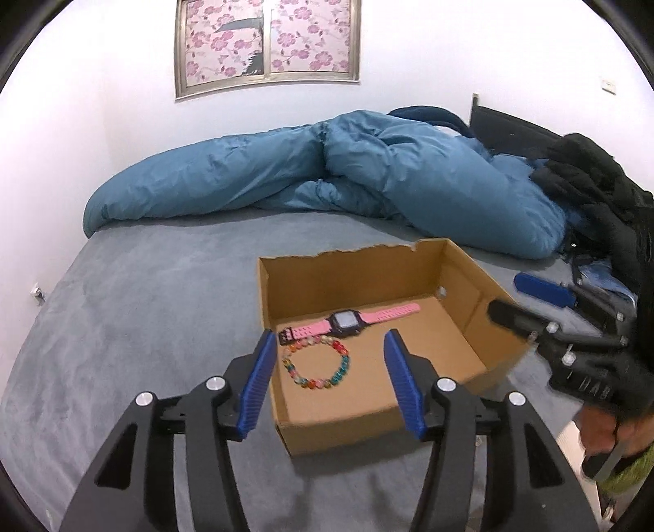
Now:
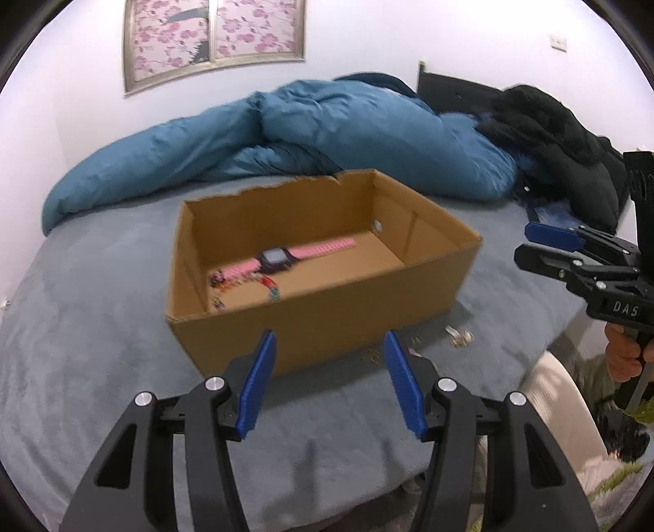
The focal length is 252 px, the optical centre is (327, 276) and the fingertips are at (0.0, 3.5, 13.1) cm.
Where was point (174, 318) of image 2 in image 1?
[279, 422]
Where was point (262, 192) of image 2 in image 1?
[339, 255]
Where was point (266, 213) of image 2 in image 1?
[341, 276]
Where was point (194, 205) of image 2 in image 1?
[270, 263]
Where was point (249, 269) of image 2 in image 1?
[320, 332]
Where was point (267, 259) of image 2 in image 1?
[339, 322]
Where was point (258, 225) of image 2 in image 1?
[332, 287]
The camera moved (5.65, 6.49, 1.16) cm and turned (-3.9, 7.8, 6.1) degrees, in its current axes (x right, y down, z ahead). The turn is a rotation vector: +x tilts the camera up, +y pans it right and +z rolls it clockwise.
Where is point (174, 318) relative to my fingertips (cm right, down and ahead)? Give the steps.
Same point in image 1: (279, 422)
Lens distortion: too large to triangulate
Estimated depth ~ 13.8 cm
Right of the camera ~ -9.8 cm
Down from the camera ~ 2.7 cm
From the fingertips = (right, down, depth) - fingertips = (-9.8, 2.7, 13.8) - (0.0, 3.5, 13.1) = (-9.8, -0.8, 0.7) cm
Between the fingers? no
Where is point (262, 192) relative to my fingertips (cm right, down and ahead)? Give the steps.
Same point in image 1: (339, 255)
Lens distortion: too large to triangulate
Estimated depth ~ 32.2 cm
Right of the camera ~ -8.8 cm
Down from the camera ~ -11.5 cm
From the fingertips = (right, down, depth) - fingertips = (-8.8, -11.5, 32.2) - (0.0, 3.5, 13.1) = (-8.8, -15.0, 19.1) cm
Between the fingers? no
